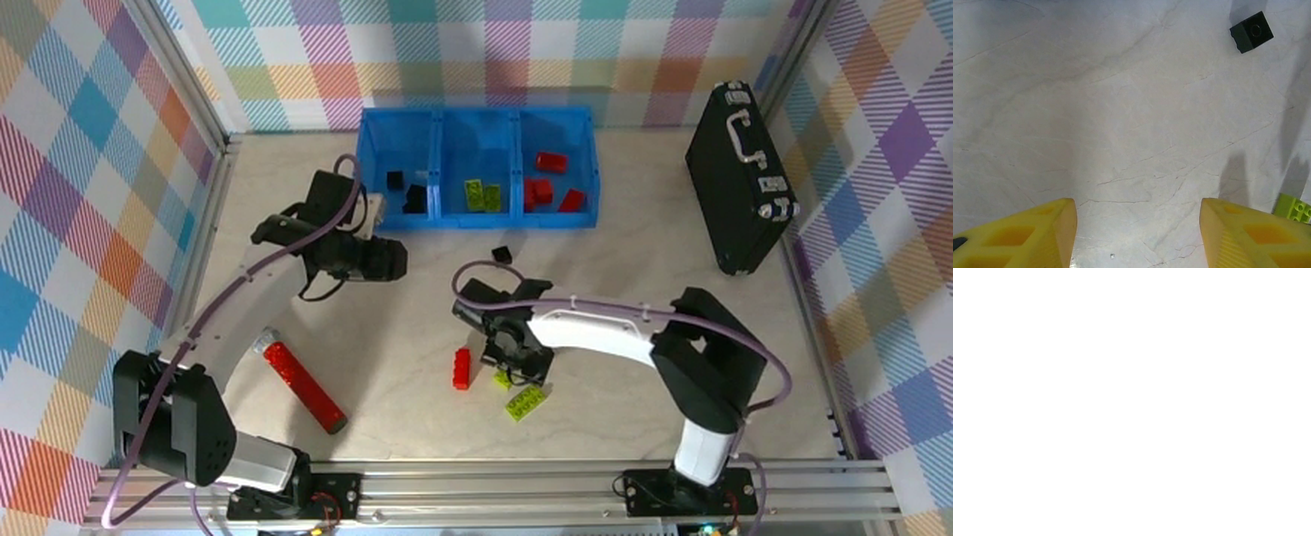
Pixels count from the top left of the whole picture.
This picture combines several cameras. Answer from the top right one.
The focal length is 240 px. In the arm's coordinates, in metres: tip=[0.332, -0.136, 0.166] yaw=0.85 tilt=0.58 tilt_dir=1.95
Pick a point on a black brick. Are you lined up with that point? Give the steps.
Black brick: at (1251, 31)
Where the gripper would land: (1093, 166)
Offset right in the picture ≈ 0.162 m
Offset up in the picture ≈ 0.137 m
Picture right, in the arm's axes = (cos(yaw), sin(yaw)) = (cos(0.85), sin(0.85)) = (0.660, 0.751)
Picture up, in the arm's axes = (-sin(yaw), cos(yaw)) = (-0.751, 0.660)
Move = offset right · picture right + offset up · picture up = 0.162 · (0.660, 0.751) + 0.137 · (-0.751, 0.660) = (0.004, 0.212) m
New position = tip + move = (0.332, -0.136) + (0.004, 0.212) = (0.336, 0.076) m
Length of the move = √(0.004² + 0.212²) = 0.212 m
Lined up (within 0.02 m)? 0.212 ≥ 0.02, so no
